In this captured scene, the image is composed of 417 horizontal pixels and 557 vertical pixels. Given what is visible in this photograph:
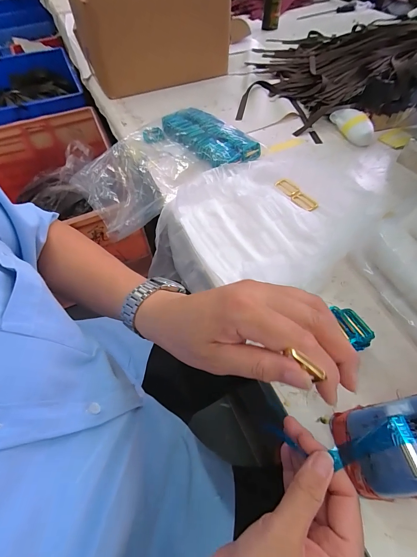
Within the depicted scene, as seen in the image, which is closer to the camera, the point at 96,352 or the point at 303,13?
the point at 96,352

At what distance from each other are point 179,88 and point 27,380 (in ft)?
2.933

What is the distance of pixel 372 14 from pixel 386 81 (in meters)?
0.919

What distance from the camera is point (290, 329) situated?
0.607 ft

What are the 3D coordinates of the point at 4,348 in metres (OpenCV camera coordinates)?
(-0.133, 0.046, 0.177)

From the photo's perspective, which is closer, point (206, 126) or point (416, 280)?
point (416, 280)

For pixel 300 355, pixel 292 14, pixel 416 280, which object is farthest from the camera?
pixel 292 14

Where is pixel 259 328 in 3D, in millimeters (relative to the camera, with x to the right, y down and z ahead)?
(35, 34, 187)

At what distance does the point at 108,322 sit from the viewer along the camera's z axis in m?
0.439

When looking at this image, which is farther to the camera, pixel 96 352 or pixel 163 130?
pixel 163 130

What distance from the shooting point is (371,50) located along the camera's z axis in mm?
721

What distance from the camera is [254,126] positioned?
25.82 inches

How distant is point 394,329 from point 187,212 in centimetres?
34.9

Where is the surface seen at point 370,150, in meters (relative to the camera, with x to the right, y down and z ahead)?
(0.345, -0.273, 0.580)

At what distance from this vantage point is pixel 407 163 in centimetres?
54.8

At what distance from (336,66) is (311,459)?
946 mm

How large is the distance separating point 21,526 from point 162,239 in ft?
1.403

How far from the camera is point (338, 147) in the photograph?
1.931 ft

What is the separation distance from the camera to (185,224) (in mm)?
451

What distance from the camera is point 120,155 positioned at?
22.68 inches

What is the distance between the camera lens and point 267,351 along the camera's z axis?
0.194 metres

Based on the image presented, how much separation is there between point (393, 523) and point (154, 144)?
697mm

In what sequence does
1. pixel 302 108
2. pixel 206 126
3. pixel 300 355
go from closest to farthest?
pixel 300 355 → pixel 206 126 → pixel 302 108
